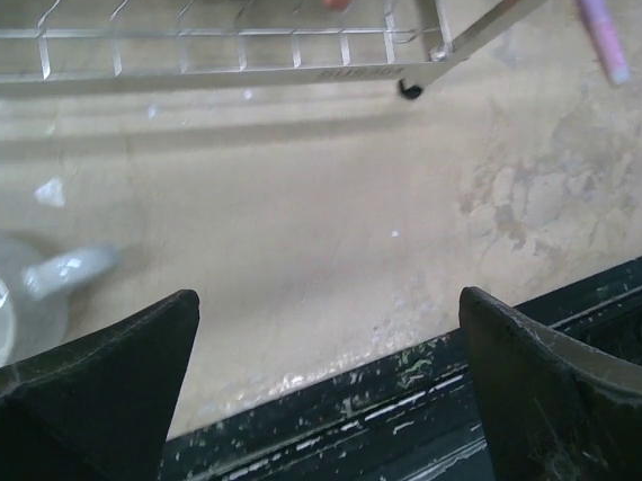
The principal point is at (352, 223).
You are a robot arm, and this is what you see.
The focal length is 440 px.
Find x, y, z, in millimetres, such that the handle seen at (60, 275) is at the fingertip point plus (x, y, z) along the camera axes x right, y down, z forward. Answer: (-137, 1, 68)
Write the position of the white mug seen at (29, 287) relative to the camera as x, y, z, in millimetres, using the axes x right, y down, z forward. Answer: (-156, 31, 209)
